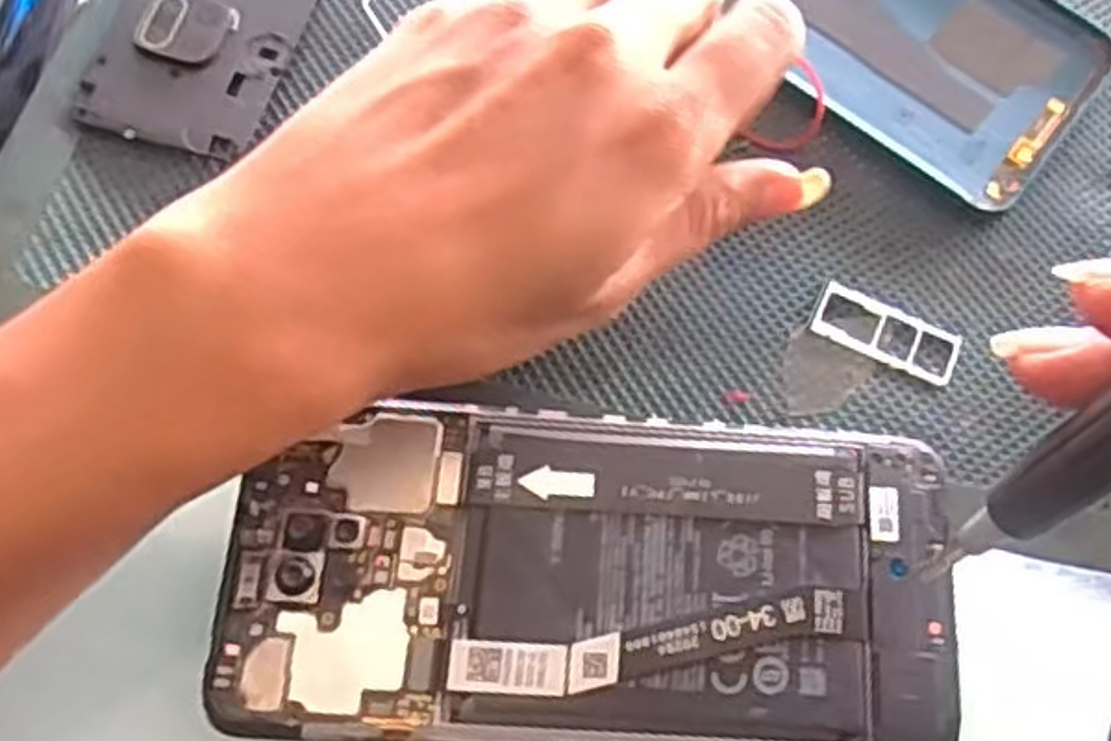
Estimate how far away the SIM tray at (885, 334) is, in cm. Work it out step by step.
Edges: (814, 303), (956, 366)
Physical span ≈ 3.9 cm
Span in the image = √((956 - 814)² + (366 - 303)²) = 155 px
Focal length ≈ 1110 px
Distance from the camera = focal length · physical span / span in the image = 1110 · 3.9 / 155 = 27.9 cm
